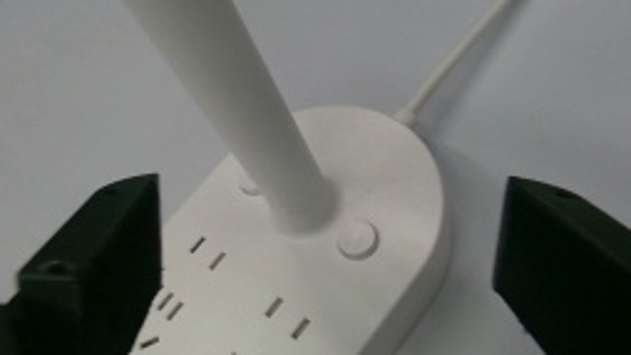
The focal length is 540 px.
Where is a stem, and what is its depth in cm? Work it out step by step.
Location: (185, 21)
Opposite edges: (164, 59), (235, 9)
Span in the image = √((235 - 164)² + (59 - 9)²) = 87 px
Real span ≈ 2.1 cm
Distance = focal length × real span / span in the image = 540 × 2.1 / 87 = 13.0 cm
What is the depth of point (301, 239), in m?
0.198
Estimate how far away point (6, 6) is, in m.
0.459
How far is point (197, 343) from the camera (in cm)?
19.0
